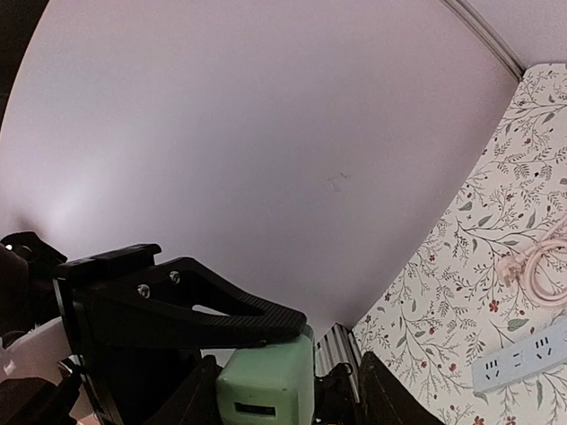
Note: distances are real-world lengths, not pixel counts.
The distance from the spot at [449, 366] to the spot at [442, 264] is 18.5 cm.
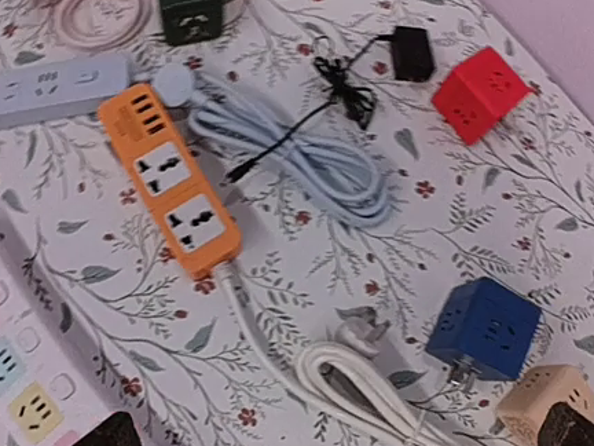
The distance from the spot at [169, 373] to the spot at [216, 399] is 3.9 cm.
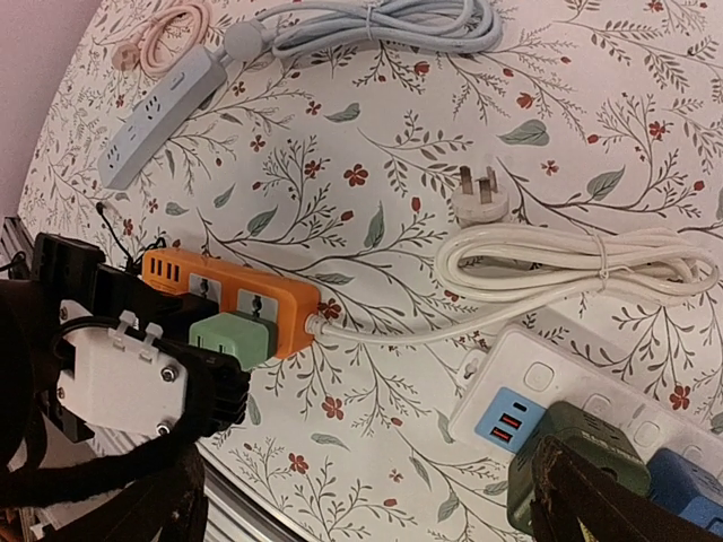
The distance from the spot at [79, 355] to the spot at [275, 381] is 16.9 cm.
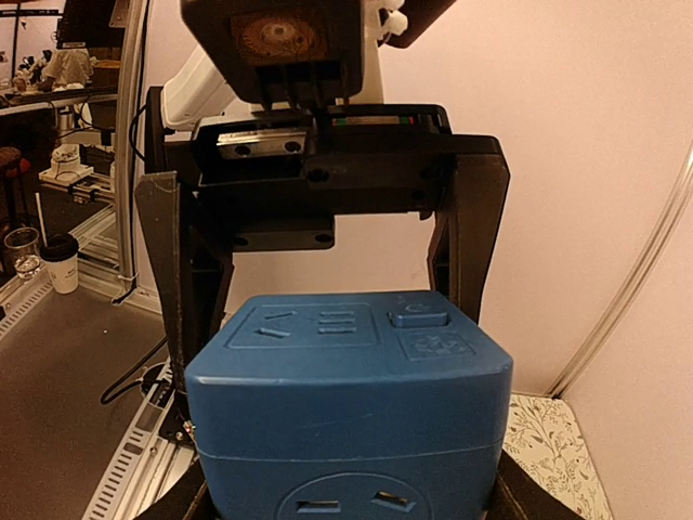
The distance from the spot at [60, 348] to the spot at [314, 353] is 70.0 cm.
